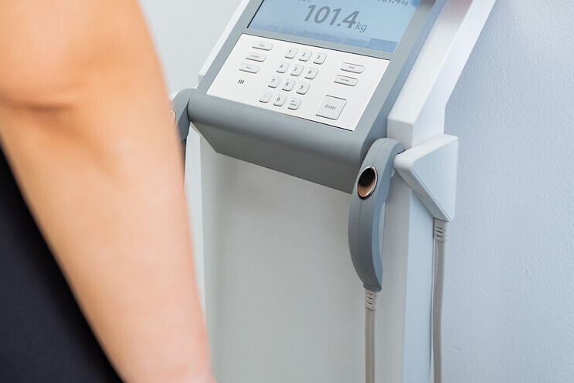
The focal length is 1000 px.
[request] how far away is the keypad located at (300, 80) from the camera in this shot
A rough figure will do. Reply in plain English.
[reply] Measured from the camera, the keypad located at (300, 80) is 1.3 meters away.
[request] Compute the depth of the gray plastic housing located at (302, 134) in camera coordinates. A rough figure will do. Reply in plain English.
[reply] From where the picture was taken, the gray plastic housing located at (302, 134) is about 1.3 meters away.
[request] What's the distance to the screen bezel located at (333, 46) from the camera position? A rough figure will do. Reply in plain English.
[reply] Relative to the camera, the screen bezel located at (333, 46) sits at a depth of 1.3 meters.
